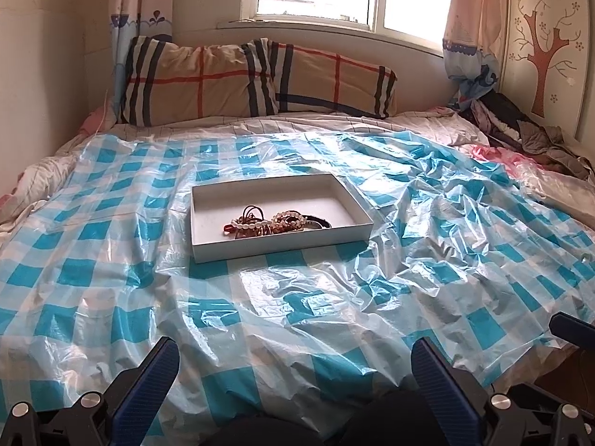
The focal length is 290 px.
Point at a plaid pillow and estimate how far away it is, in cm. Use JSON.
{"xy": [317, 81], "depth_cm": 104.1}
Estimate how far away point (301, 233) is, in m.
0.434
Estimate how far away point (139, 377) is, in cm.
8.2
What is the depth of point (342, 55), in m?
1.083
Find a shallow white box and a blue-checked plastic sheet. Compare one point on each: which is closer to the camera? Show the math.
Shallow white box: pixel (319, 195), depth ≈ 58.1 cm
Blue-checked plastic sheet: pixel (301, 335), depth ≈ 30.0 cm
Compare the depths: 30.0 < 58.1
Closer: blue-checked plastic sheet
